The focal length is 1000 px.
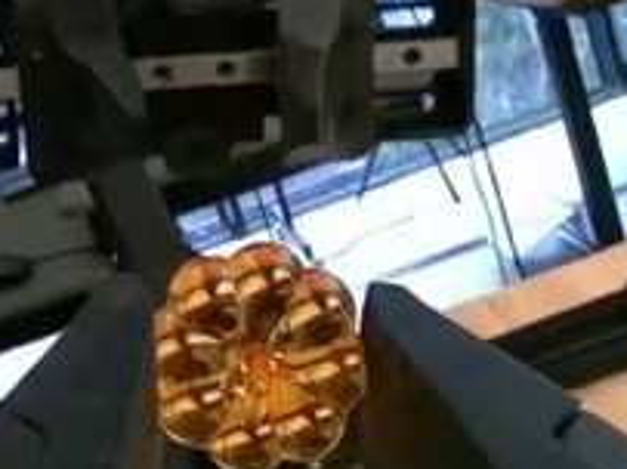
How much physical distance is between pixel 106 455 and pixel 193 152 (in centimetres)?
27.2

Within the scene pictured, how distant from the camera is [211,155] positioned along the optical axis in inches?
13.24

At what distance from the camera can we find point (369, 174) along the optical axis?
3.673m

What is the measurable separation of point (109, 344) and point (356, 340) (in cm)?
2.5

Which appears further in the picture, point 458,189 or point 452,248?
point 458,189

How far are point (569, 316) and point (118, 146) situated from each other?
1.871 feet

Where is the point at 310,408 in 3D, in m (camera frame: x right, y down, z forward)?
(-0.001, 0.016, 0.097)

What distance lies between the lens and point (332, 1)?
0.303 meters

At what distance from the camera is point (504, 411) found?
0.254 ft

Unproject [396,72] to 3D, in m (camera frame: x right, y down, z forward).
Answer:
(0.027, -0.055, 0.341)

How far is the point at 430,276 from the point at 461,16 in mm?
2692

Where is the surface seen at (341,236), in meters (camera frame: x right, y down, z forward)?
(0.086, 0.000, 3.474)

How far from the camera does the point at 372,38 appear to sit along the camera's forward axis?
31.2 cm

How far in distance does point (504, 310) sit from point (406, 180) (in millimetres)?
2868

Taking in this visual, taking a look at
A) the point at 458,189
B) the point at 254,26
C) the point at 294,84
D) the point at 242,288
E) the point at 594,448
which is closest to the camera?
the point at 594,448

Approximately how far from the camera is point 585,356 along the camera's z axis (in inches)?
28.86

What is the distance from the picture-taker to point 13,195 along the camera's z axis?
1488mm

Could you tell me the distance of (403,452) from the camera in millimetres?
87

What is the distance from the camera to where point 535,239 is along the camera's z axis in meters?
3.001

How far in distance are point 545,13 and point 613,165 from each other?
108.4 cm

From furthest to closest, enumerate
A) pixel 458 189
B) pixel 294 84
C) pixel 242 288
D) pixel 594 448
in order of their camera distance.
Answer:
1. pixel 458 189
2. pixel 294 84
3. pixel 242 288
4. pixel 594 448

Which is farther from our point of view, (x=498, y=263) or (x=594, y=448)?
(x=498, y=263)
